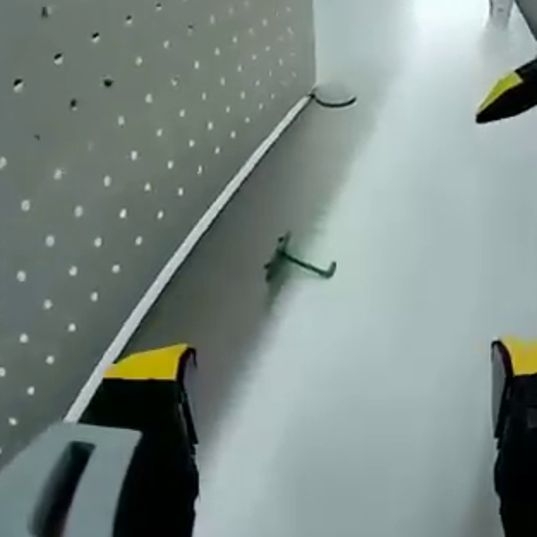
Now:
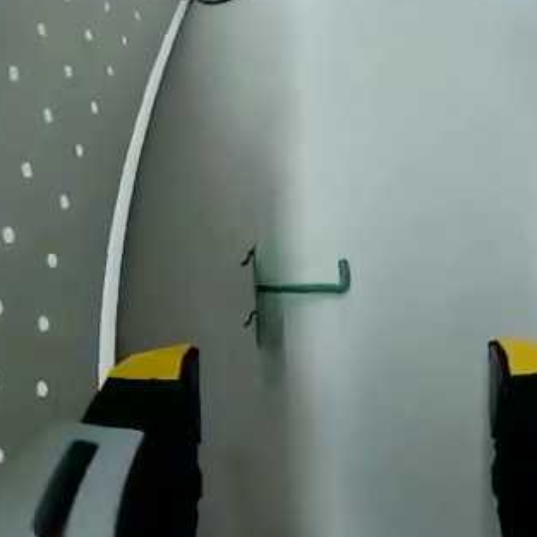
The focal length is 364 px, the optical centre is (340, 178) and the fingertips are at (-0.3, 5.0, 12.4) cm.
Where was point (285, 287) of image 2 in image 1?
[296, 259]
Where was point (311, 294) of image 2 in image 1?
[308, 270]
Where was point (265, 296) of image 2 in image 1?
[282, 264]
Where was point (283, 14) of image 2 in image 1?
[368, 125]
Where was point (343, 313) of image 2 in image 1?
[323, 288]
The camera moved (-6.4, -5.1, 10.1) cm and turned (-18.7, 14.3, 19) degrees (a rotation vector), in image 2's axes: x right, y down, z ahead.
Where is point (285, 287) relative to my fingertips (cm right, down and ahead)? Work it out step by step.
In image 1: (296, 259)
Lens distortion: small
Without the rotation = (296, 259) rotated by (18.7, -14.3, -19) degrees = (213, 167)
Disparity in y = 167 − 287 = -120 px
Pixels from centre = 167 − 178 = -11 px
Depth = (focal length × move down − pixels from centre × move ahead) / disparity = (364 × (-5.1) − (-11) × 10.1) / (-120) = (-1856.4 − (-111.1)) / (-120) = -1745.3 / (-120) = 14.5 cm
Right of the camera ≈ -2.3 cm
Down from the camera ≈ 4.5 cm
From the fingertips = (right, down, depth) − fingertips = (-2.3, 4.5, 14.5) − (-0.3, 5.0, 12.4) = (-2.0, -0.5, 2.1) cm
If I closed now, would that point be between the fingertips? no
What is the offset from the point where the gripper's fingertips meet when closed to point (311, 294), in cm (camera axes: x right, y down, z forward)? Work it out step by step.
In image 1: (308, 270)
Lens distortion: small
Without the rotation = (308, 270) rotated by (18.7, -14.3, -19) degrees = (229, 173)
Disparity in y = 173 − 294 = -121 px
Pixels from centre = 173 − 178 = -5 px
Depth = (focal length × move down − pixels from centre × move ahead) / disparity = (364 × (-5.1) − (-5) × 10.1) / (-121) = (-1856.4 − (-50.5)) / (-121) = -1805.9 / (-121) = 14.9 cm
Right of the camera ≈ -1.3 cm
Down from the camera ≈ 4.9 cm
From the fingertips = (right, down, depth) − fingertips = (-1.3, 4.9, 14.9) − (-0.3, 5.0, 12.4) = (-1.0, -0.1, 2.5) cm
If I closed now, would that point be between the fingertips? no
